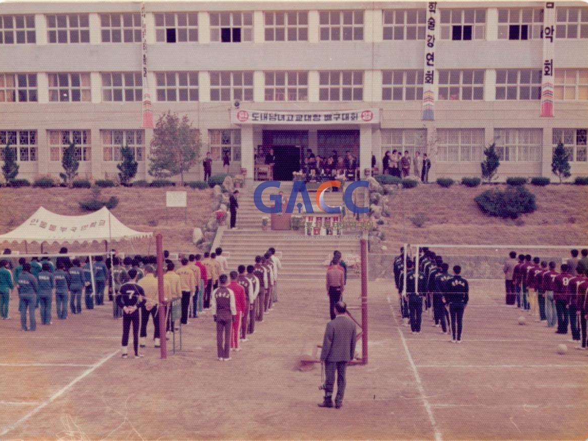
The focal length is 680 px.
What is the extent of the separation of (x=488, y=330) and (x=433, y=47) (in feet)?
74.4

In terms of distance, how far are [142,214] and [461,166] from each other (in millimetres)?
18008

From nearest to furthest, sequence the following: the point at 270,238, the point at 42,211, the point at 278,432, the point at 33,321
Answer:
the point at 278,432
the point at 33,321
the point at 42,211
the point at 270,238

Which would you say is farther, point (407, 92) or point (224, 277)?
point (407, 92)

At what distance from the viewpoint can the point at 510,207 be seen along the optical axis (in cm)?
3227

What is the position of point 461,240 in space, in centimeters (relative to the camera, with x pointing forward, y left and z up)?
(2959, -727, -86)

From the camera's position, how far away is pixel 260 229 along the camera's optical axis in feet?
98.4

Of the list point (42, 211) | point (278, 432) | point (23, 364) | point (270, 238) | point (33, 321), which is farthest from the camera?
point (270, 238)

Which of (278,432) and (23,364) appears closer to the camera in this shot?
(278,432)

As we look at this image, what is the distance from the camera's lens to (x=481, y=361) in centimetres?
1381

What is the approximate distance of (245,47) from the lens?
38.3 metres

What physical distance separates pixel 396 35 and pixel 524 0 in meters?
15.0

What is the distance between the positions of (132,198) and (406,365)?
23.7 m

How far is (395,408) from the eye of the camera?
426 inches

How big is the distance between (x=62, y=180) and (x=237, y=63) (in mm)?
11940

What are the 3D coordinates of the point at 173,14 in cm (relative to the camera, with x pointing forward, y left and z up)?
(3810, 673, 1148)

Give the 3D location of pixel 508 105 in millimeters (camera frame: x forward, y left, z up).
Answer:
(38393, -12058, 6443)

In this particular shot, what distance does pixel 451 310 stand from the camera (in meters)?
15.4

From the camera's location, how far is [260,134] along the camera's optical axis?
129 feet

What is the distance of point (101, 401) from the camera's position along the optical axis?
11.2m

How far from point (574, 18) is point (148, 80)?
24.1m

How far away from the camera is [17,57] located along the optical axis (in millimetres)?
39611

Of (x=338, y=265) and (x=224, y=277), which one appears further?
(x=338, y=265)
